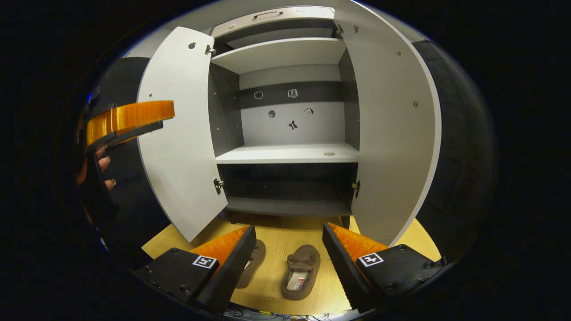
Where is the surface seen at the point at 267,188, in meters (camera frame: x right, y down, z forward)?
(-0.083, 0.120, 0.622)

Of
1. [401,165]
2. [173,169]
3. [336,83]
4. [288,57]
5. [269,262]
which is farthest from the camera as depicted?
[336,83]

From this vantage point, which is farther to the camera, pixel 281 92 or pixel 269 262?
pixel 281 92

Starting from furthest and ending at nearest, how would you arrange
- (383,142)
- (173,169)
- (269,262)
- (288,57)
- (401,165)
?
(288,57), (269,262), (173,169), (383,142), (401,165)

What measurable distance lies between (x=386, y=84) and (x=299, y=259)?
0.503 metres

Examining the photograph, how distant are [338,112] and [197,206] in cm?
69.0

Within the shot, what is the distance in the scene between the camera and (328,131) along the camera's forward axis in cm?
62.5

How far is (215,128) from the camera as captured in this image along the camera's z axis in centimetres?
46.2

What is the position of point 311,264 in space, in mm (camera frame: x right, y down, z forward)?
(67, 306, 292)

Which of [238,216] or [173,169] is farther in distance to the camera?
[238,216]

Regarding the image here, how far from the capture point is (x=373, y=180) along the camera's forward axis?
0.279 metres

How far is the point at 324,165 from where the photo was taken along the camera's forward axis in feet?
2.178

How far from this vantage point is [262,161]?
424 millimetres

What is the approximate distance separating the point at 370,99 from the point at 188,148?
477mm

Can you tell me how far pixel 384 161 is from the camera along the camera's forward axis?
0.229 meters

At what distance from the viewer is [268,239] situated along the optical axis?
471 mm

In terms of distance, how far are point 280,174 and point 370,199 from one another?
1.598ft

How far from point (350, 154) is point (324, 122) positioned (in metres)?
0.270

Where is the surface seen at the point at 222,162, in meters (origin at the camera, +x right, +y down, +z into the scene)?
(-0.216, -0.006, 0.451)

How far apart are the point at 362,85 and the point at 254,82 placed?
522mm

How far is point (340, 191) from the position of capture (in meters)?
0.546

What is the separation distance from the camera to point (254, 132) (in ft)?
2.228

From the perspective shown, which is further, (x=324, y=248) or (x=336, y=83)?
(x=336, y=83)
